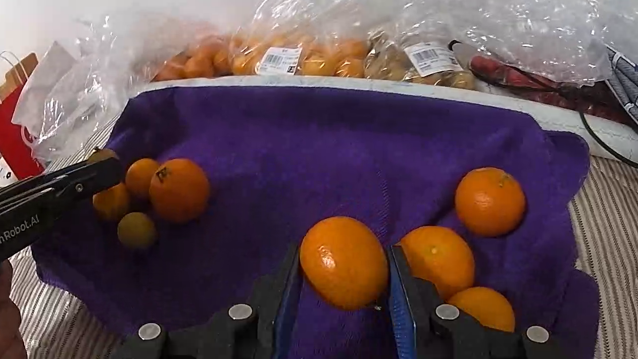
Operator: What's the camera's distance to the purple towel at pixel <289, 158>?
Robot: 22.1 centimeters
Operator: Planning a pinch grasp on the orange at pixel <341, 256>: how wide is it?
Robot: 2.9 centimeters
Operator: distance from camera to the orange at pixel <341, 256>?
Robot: 10.1 centimeters
